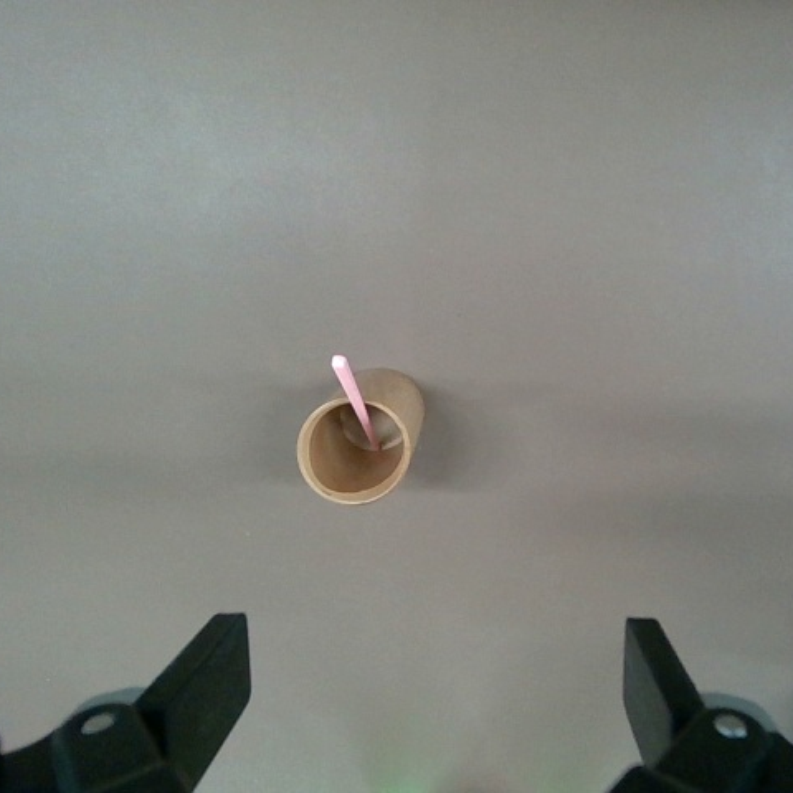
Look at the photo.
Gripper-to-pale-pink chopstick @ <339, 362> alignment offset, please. left: 7.2 cm; up: 5.6 cm
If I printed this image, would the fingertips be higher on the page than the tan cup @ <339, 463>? no
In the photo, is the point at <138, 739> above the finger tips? no
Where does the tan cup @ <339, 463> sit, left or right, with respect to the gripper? left
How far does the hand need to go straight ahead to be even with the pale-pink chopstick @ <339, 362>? about 21.7 cm
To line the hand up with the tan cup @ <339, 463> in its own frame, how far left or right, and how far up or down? left: 10.2 cm; down: 3.1 cm
